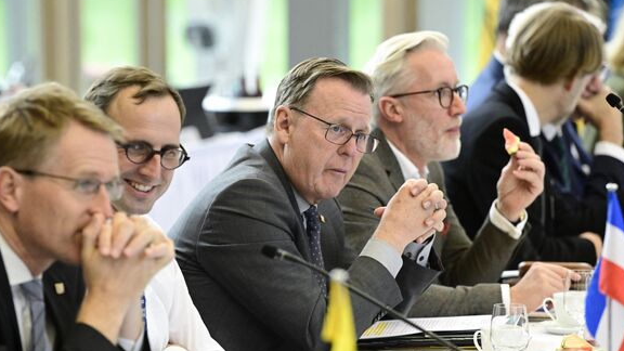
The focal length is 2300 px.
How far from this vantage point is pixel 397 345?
5.02 meters

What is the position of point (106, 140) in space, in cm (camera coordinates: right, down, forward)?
(-34, -6, 376)

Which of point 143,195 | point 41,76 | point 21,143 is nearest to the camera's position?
point 21,143

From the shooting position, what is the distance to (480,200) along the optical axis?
24.8 feet

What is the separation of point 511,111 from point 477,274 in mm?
1165

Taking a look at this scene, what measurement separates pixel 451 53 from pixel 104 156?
10619mm

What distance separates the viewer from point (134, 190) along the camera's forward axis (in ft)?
15.0

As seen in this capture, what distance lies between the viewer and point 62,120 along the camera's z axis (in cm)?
368

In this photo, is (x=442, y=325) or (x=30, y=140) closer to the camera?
(x=30, y=140)

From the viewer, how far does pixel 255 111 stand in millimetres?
13081

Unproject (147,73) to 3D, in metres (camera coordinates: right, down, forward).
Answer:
(-0.34, -0.21, 4.79)

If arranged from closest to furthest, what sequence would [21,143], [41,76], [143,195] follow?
[21,143] → [143,195] → [41,76]

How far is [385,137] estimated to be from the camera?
21.4 ft

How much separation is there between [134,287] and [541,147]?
4.55 m

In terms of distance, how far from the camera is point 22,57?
1765 centimetres

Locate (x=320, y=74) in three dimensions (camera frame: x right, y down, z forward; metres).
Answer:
(0.02, -0.23, 5.33)

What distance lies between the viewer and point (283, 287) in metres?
4.83

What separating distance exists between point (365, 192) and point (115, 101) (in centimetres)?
155

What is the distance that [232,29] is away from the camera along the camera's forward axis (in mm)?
16821

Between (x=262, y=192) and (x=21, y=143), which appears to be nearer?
(x=21, y=143)

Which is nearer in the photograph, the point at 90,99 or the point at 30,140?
the point at 30,140

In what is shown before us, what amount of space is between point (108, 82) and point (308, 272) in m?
0.60

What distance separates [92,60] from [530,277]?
12543mm
